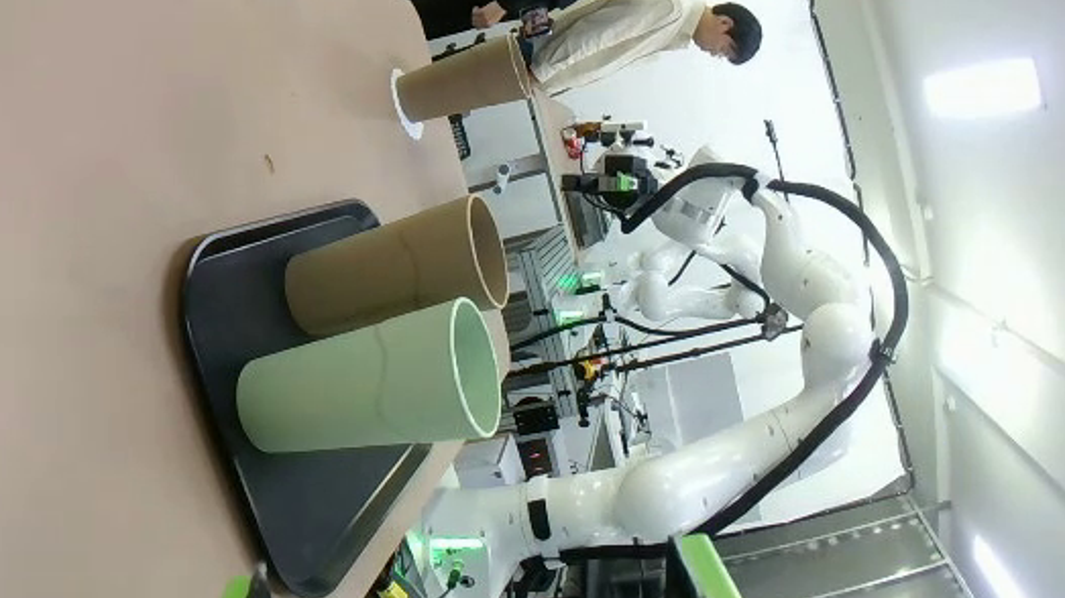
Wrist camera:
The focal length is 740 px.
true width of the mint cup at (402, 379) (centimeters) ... 7.0
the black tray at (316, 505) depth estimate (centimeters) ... 52.5
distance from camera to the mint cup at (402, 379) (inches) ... 16.1
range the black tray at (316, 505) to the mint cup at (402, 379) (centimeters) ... 17.7
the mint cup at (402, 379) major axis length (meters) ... 0.166
